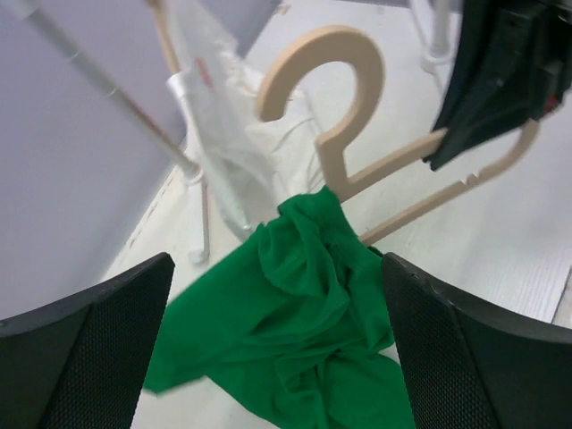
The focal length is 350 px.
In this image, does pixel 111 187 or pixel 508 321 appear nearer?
pixel 508 321

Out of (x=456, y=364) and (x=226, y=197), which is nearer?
(x=456, y=364)

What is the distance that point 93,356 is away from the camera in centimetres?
8.7

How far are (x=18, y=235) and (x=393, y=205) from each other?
62.0cm

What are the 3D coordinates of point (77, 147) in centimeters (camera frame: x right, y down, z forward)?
(-37.0, -12.1, 59.5)

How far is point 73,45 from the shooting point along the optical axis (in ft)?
1.375

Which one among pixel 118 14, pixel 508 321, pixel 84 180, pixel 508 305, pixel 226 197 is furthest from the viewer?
pixel 84 180

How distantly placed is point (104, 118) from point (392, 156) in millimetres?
560

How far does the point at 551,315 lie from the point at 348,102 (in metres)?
0.470

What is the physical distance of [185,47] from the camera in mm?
422

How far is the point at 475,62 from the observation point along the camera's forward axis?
242 millimetres

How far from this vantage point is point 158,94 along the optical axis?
27.12 inches

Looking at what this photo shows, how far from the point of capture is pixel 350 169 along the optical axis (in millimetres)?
612

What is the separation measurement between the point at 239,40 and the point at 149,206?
1.428 feet

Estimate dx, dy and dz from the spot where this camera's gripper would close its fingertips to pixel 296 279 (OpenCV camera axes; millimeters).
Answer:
(11, 19, 97)

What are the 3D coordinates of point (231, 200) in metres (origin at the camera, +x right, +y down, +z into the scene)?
(-0.067, -0.019, 0.390)

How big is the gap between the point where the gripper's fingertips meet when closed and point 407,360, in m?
0.062

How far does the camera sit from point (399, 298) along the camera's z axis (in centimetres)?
12.1

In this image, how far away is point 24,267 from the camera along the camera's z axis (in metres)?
0.597

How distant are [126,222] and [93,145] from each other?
17.7 cm

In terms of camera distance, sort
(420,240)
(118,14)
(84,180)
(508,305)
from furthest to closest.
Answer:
(84,180) → (118,14) → (420,240) → (508,305)

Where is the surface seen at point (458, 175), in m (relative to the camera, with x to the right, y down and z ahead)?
(0.265, -0.066, 0.549)

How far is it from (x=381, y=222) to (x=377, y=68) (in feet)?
1.320

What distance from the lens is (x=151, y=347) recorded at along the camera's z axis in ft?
0.405

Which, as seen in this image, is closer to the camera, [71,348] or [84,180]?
[71,348]

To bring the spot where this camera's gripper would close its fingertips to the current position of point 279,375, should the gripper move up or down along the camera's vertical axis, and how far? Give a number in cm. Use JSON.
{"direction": "down", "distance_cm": 19.3}

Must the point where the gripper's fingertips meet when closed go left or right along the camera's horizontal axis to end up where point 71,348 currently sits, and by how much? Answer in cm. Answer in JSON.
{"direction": "left", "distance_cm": 4.2}
